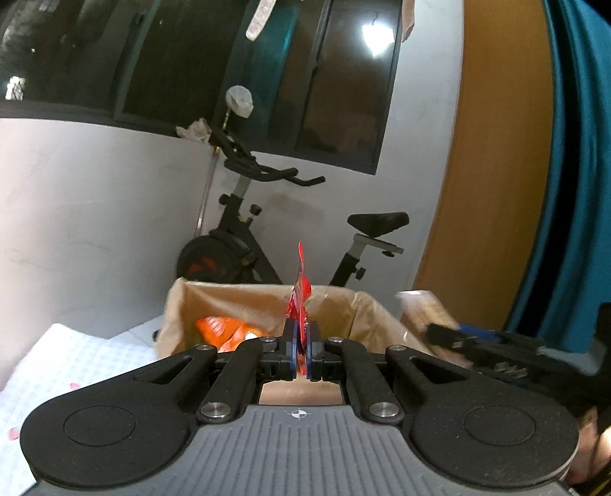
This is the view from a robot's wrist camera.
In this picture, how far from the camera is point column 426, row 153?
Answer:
about 117.5 cm
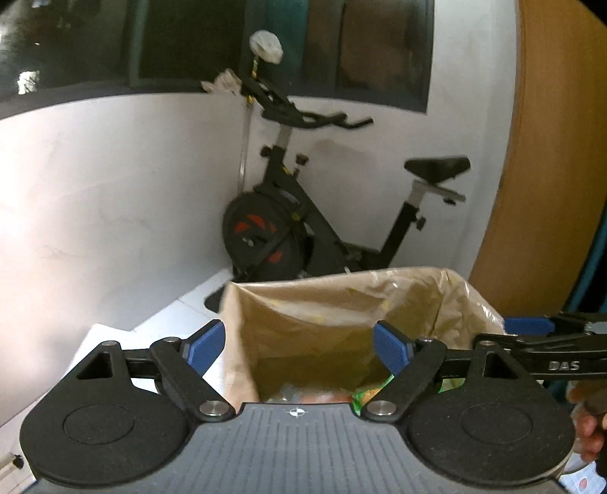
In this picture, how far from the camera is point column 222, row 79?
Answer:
about 127.3 cm
